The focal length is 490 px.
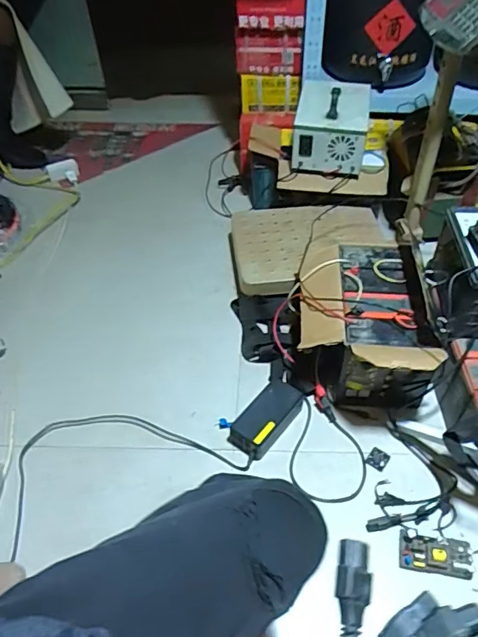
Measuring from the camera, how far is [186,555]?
0.459 meters

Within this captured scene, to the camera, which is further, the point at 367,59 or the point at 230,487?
the point at 367,59

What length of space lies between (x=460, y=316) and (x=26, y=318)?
3.366ft

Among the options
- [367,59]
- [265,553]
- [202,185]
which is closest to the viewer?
[265,553]

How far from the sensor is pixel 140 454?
39.89 inches

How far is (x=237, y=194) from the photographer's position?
5.361ft

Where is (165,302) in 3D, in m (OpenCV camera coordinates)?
(-0.194, -0.040, 1.335)

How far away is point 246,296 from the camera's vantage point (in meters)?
1.253

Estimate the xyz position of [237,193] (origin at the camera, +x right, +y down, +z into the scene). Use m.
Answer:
(-0.003, -0.405, 1.633)

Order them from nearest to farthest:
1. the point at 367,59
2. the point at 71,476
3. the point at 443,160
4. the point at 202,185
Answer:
the point at 71,476, the point at 443,160, the point at 367,59, the point at 202,185

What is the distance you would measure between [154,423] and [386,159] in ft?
3.175

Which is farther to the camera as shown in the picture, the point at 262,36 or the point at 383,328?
the point at 262,36

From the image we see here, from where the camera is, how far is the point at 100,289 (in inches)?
53.48

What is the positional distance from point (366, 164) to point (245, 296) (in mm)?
514

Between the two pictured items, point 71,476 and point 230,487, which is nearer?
point 230,487

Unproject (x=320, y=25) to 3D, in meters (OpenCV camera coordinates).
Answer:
(0.216, -0.766, 1.334)

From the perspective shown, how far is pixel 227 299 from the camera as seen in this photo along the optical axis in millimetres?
1339

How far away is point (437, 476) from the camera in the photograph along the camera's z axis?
946mm

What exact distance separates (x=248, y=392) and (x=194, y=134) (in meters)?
1.141

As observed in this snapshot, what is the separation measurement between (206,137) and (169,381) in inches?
40.49

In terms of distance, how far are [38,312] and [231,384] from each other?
0.551 metres

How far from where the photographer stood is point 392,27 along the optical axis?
134.7cm

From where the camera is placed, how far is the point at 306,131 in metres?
1.294
